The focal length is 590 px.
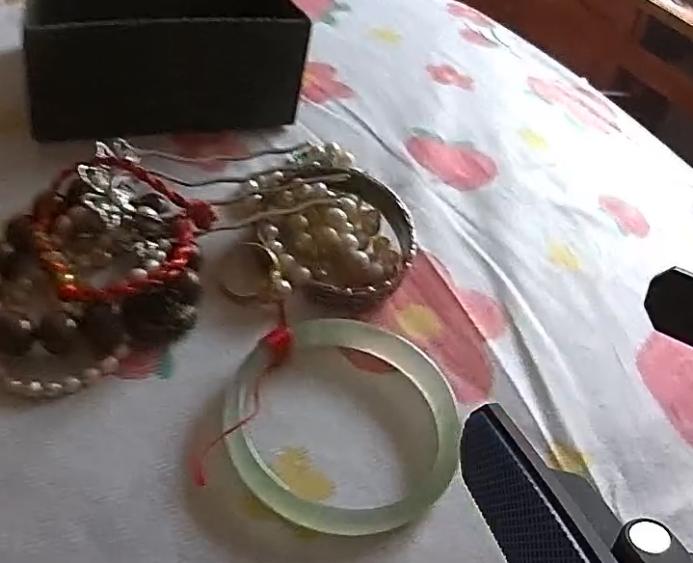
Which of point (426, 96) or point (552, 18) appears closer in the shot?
point (426, 96)

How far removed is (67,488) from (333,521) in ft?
0.234

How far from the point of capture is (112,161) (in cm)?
19.3

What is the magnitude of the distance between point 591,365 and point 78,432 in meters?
0.182

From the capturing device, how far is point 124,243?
179 mm

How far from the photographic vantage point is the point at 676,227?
311 mm

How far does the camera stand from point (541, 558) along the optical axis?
8.3cm

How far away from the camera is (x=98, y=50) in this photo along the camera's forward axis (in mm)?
213

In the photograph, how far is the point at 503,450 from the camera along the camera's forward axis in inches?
3.93

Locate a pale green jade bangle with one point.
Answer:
[339, 428]

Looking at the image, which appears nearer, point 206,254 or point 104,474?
point 104,474

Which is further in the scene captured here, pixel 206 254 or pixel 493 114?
pixel 493 114

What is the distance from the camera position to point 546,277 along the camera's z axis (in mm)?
248

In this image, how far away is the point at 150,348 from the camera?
176mm

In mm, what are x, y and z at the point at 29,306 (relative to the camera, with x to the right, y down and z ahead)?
(-97, 9, 164)

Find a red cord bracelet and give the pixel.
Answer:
[142, 233]

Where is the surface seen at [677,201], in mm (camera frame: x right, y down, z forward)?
(216, -47, 337)

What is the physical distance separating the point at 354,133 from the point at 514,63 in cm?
21.0

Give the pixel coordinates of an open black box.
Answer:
(164,43)

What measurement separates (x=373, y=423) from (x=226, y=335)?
0.055m

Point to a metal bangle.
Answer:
(334,233)
